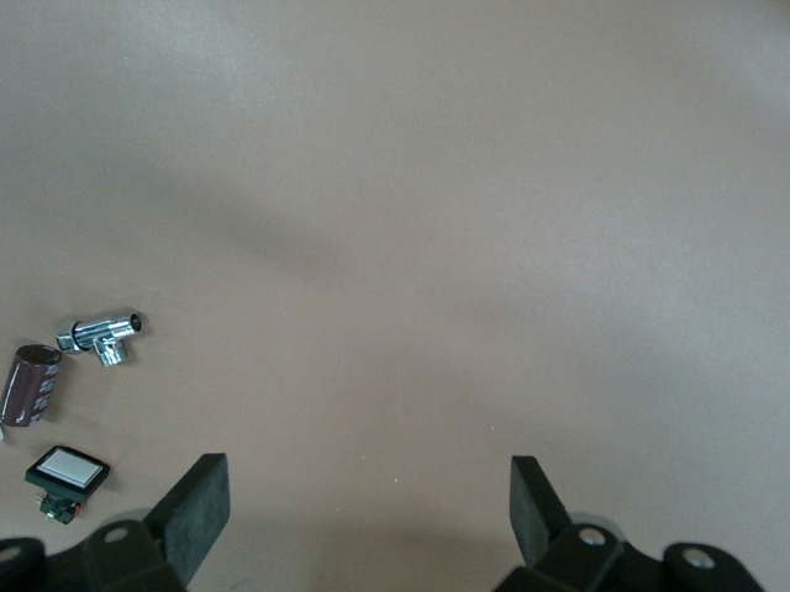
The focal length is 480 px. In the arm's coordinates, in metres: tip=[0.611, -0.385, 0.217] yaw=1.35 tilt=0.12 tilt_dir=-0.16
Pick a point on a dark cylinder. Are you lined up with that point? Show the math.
Dark cylinder: at (37, 363)
Going straight down, the gripper lands at: (383, 321)
Offset right in the picture ≈ -0.270 m
Offset up in the picture ≈ -0.024 m
Picture right, in the arm's axes = (cos(yaw), sin(yaw)) = (cos(1.35), sin(1.35)) = (0.219, 0.976)
Picture up, in the arm's axes = (-sin(yaw), cos(yaw)) = (-0.976, 0.219)
Move = offset right · picture right + offset up · picture up = -0.270 · (0.219, 0.976) + (-0.024) · (-0.976, 0.219) = (-0.036, -0.269) m
New position = tip + move = (0.611, -0.385) + (-0.036, -0.269) = (0.575, -0.654) m
Distance to move = √((-0.036)² + (-0.269)²) = 0.271 m
Lined up (within 0.02 m)? 0.271 ≥ 0.02, so no
